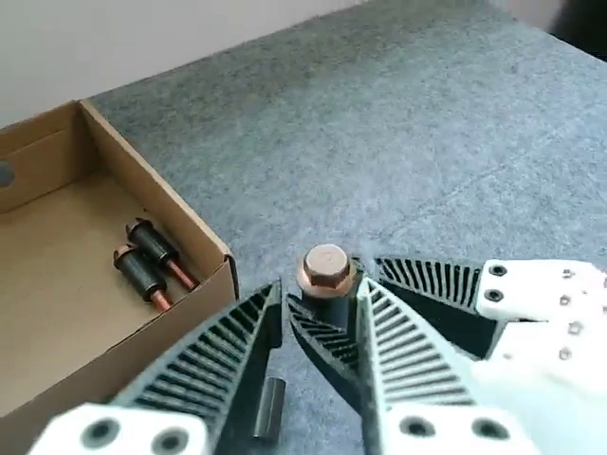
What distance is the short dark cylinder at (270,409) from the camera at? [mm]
239 millimetres
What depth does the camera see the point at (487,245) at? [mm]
330 millimetres
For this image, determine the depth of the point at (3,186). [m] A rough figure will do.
0.30 metres
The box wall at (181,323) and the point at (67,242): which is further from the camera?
The point at (67,242)
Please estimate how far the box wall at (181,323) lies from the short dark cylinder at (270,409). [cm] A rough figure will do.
7 centimetres
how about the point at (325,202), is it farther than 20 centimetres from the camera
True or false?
True
